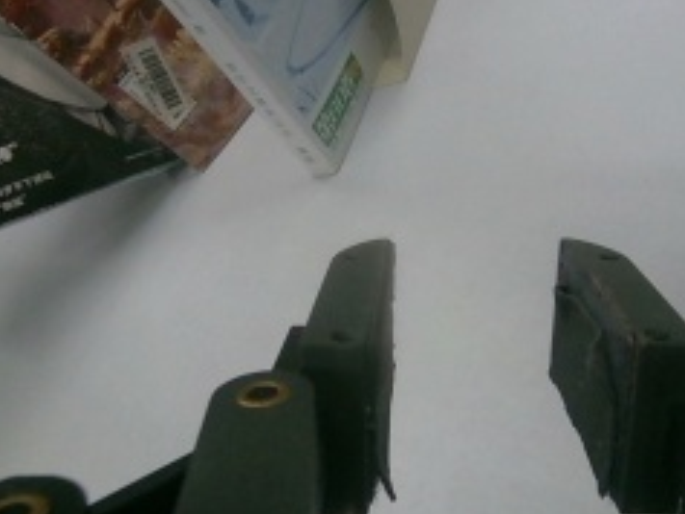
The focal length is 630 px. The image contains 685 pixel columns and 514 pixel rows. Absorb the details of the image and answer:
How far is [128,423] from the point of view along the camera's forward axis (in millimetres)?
280

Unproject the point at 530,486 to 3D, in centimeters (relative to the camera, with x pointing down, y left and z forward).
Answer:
(6.3, -5.1, 16.7)

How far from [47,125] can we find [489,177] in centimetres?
24.2

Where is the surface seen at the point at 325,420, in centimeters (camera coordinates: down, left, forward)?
(1.9, 0.2, 7.6)

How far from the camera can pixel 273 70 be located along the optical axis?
0.256 meters

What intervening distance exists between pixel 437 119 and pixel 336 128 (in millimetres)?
47

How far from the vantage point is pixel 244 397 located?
71 millimetres

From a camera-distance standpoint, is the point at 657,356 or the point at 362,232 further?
the point at 362,232

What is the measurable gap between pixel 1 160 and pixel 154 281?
0.103 metres

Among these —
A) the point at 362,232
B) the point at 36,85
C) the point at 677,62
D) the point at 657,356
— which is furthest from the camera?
the point at 36,85

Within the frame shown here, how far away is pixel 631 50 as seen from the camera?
0.757 feet

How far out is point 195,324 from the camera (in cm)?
29.1

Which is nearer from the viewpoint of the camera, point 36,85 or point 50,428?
point 50,428

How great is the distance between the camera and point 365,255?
106 millimetres

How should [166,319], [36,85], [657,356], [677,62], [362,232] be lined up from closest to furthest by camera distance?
[657,356]
[677,62]
[362,232]
[166,319]
[36,85]

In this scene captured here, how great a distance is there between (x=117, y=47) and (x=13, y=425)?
0.196 meters

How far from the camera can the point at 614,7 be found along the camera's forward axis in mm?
249

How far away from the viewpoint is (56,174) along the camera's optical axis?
1.159 feet

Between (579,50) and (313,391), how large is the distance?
22.5 cm

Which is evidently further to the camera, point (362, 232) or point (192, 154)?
point (192, 154)

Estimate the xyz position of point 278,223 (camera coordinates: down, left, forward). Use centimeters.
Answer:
(-1.5, 2.8, 29.7)

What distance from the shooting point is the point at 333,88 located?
285mm

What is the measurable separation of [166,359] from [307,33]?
0.155 metres
